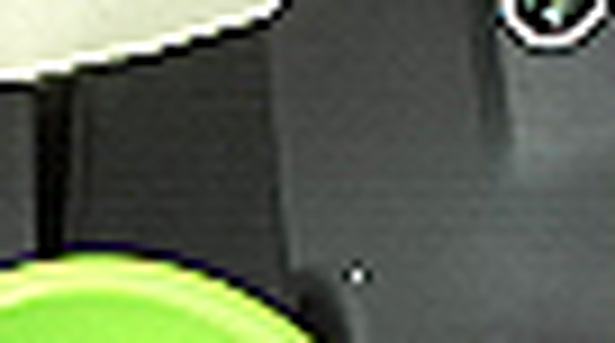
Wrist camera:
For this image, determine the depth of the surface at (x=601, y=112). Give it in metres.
Approximately 0.435 metres.
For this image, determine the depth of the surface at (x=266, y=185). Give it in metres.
Approximately 0.538 metres.
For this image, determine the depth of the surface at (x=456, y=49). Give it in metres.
Approximately 0.472 metres.
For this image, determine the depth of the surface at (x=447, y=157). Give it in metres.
Approximately 0.462 metres.
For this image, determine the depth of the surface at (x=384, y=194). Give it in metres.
Approximately 0.472 metres.
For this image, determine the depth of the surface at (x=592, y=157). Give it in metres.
Approximately 0.433 metres.
